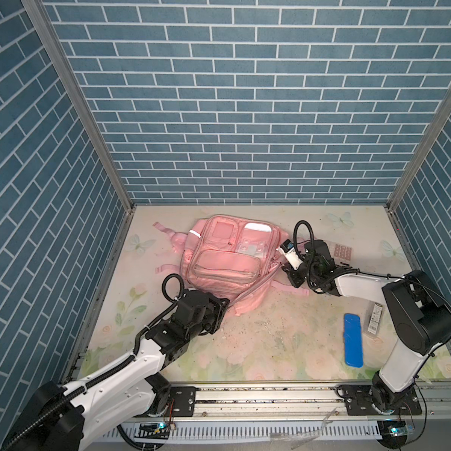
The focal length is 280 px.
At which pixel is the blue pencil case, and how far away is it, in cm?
(353, 343), 85.4 cm
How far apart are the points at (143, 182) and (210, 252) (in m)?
0.45
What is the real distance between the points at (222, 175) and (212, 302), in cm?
59.0
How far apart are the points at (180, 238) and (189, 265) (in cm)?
15.1
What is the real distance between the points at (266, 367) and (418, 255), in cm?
75.3
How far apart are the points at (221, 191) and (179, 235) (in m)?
0.27
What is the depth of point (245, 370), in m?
0.81
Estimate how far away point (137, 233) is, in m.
1.13
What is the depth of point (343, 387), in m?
0.77
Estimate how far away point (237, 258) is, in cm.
98.7
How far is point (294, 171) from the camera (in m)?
1.13
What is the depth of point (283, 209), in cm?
123.4
